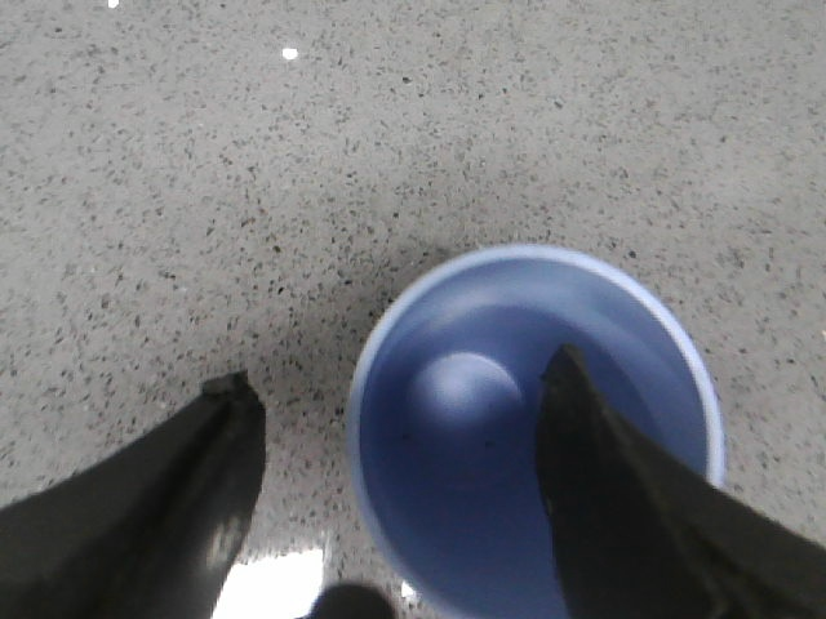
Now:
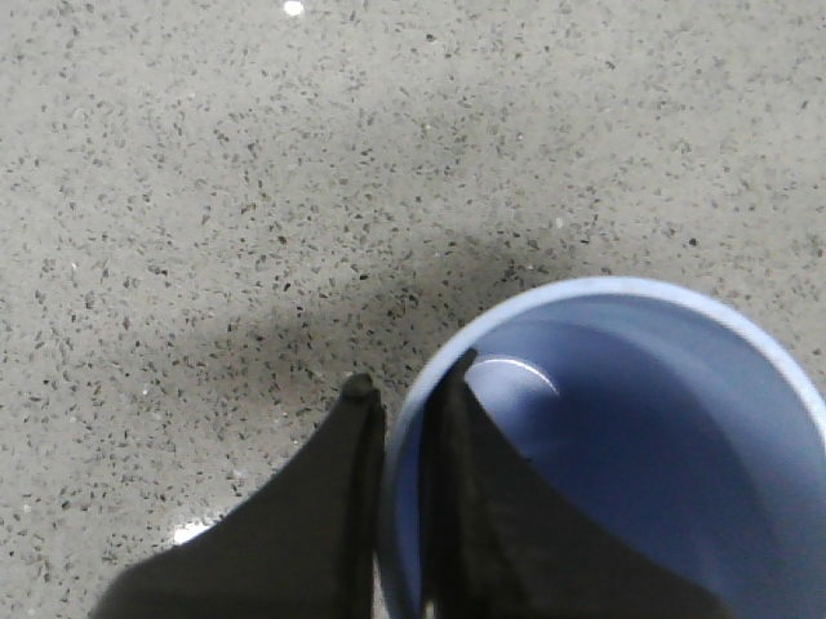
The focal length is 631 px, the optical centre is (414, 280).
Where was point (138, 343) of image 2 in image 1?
[147, 339]
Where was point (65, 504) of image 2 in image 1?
hidden
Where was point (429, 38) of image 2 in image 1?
[405, 80]
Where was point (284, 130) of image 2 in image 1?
[280, 156]
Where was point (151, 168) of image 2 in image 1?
[164, 186]
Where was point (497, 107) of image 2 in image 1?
[463, 138]
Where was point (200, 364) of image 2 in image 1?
[202, 358]
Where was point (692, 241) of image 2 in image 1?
[631, 253]
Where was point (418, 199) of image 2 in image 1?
[396, 215]
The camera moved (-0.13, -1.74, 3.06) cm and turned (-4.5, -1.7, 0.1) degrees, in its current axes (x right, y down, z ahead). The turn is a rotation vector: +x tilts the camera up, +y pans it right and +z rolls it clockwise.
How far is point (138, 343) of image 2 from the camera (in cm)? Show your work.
Match in image 1: (147, 339)
Lens distortion: small
With the camera's turn undone = (147, 339) rotated by (4.5, 1.7, -0.1) degrees = (170, 289)
Disparity in y = 289 - 343 = -54 px
Pixels from centre = 289 - 280 = 9 px
Depth = (focal length * move down - pixels from centre * move ahead) / disparity = (631 * (-1.74) - 9 * 3.06) / (-54) = (-1097.94 - 27.54) / (-54) = -1125.48 / (-54) = 20.8 cm
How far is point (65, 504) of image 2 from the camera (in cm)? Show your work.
Match in image 1: hidden, so can't triangulate
Estimated depth: about 19.8 cm
